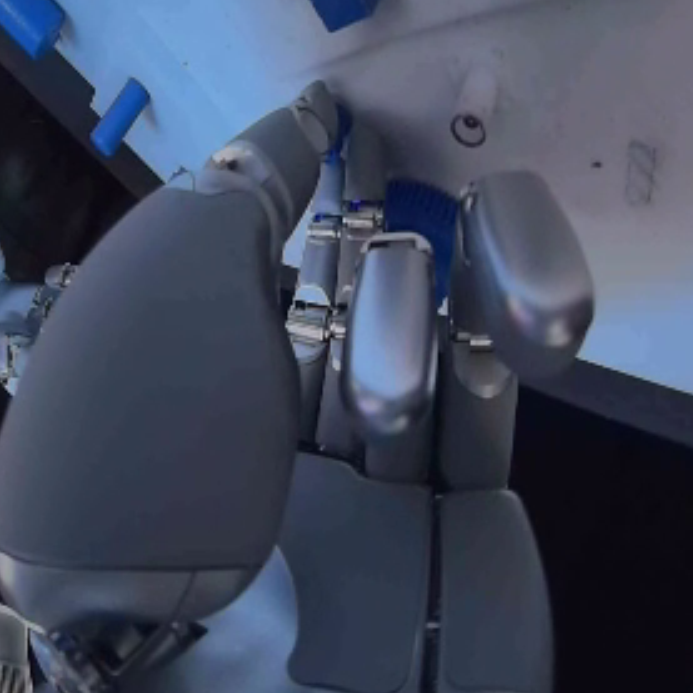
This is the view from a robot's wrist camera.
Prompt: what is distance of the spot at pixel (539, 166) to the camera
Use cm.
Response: 9.1 centimeters

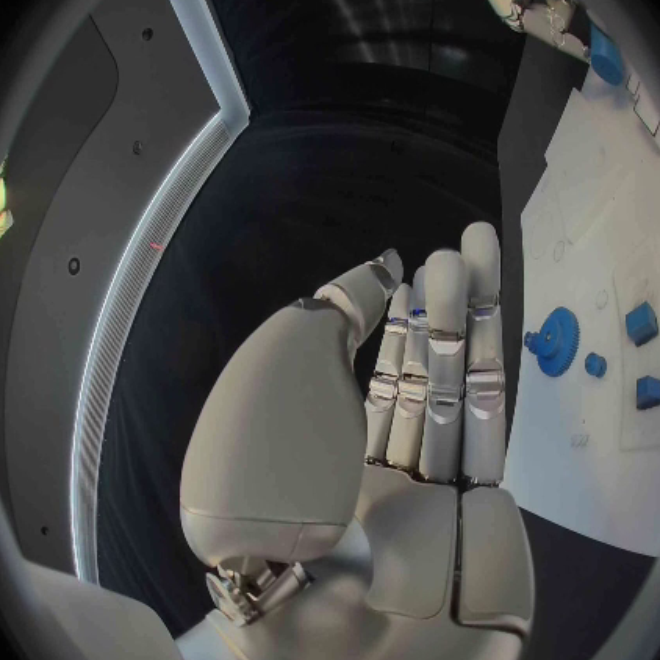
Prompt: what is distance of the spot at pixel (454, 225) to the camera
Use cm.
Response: 67.2 centimeters

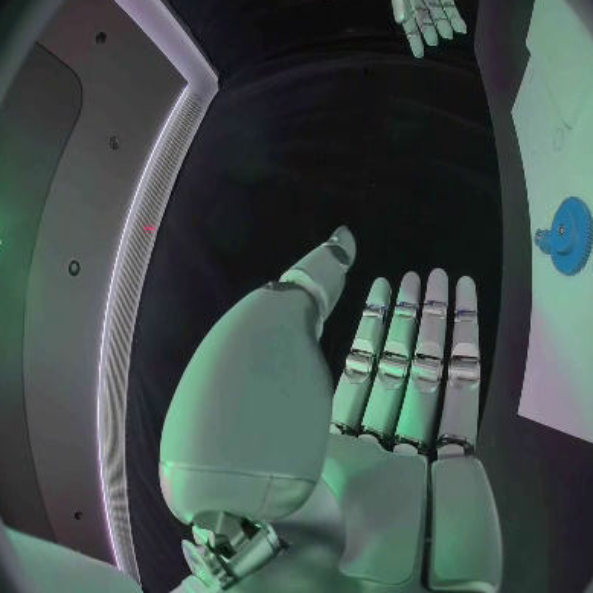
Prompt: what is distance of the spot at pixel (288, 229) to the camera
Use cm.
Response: 74.4 centimeters

